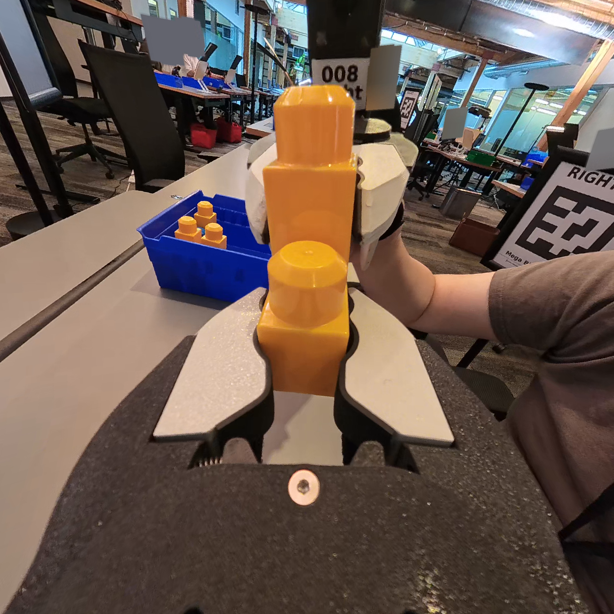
what is distance of the blue bin @ (199, 269) to the camera
Tell me briefly.
38.6 centimeters, roughly.

Could you tell me how far apart the grey table @ (83, 349) and the blue bin @ (199, 269) really are? Answer in a sentence.
My estimate is 17.1 centimeters.

Okay, the grey table @ (83, 349) versus point (149, 293): which one's closer to the camera? Tell me briefly.
The grey table @ (83, 349), by the look of it.

